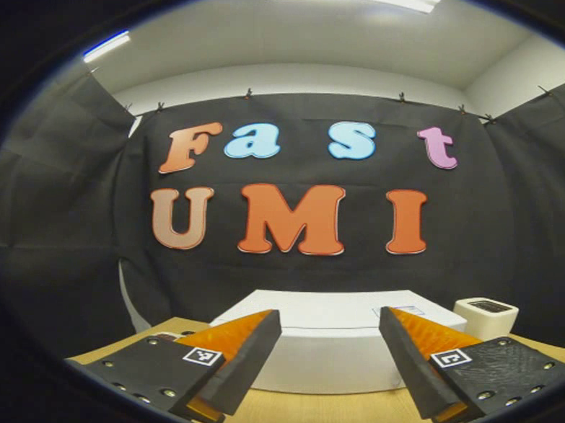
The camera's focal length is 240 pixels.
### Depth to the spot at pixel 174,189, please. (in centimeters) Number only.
91.7

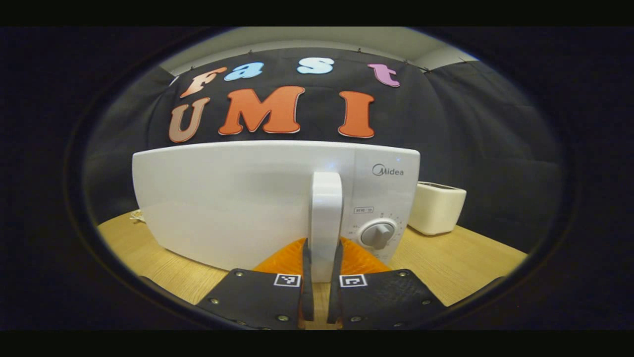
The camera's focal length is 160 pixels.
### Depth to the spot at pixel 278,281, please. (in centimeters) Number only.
7.3

